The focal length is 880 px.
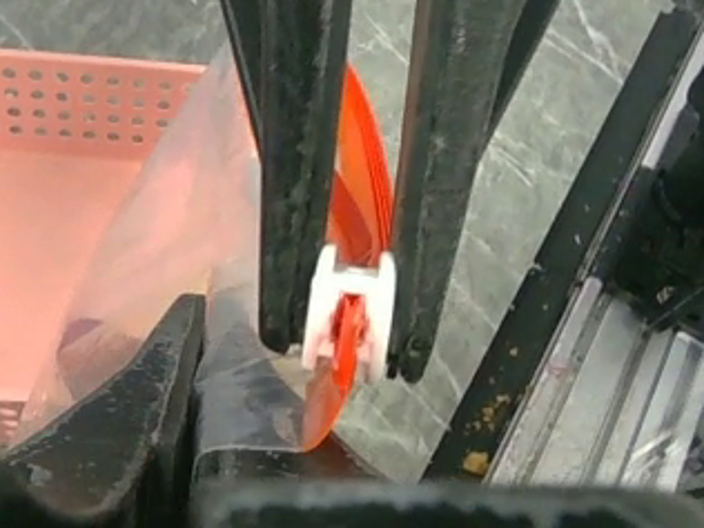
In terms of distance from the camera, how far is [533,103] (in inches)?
25.57

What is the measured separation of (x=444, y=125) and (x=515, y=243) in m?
0.488

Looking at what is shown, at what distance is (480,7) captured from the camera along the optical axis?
93 mm

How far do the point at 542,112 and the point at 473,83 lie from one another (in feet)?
1.873

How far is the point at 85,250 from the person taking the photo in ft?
1.646

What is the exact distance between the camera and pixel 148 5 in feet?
2.052

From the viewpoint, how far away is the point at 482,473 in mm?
503

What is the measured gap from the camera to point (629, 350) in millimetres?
550

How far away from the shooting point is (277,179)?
100 mm

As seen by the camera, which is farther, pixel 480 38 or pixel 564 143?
pixel 564 143

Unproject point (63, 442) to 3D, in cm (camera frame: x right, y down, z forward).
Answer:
(-2.6, 1.6, 7.7)

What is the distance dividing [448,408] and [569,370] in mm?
82

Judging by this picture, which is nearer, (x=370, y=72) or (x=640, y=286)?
(x=640, y=286)

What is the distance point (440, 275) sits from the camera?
103 millimetres

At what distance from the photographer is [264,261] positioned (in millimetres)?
103

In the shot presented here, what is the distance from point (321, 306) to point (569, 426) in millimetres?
438

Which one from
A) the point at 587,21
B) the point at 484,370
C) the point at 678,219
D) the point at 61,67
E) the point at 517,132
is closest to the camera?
the point at 61,67

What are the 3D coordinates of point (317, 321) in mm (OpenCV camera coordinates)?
(-4, 7, 101)

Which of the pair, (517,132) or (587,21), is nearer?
(517,132)

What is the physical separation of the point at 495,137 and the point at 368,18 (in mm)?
137

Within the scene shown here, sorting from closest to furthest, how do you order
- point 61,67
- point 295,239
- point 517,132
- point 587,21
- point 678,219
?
point 295,239, point 61,67, point 678,219, point 517,132, point 587,21

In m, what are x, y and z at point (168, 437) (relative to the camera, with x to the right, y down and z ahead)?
(-0.018, 0.017, 0.083)

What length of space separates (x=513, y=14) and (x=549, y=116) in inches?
22.44
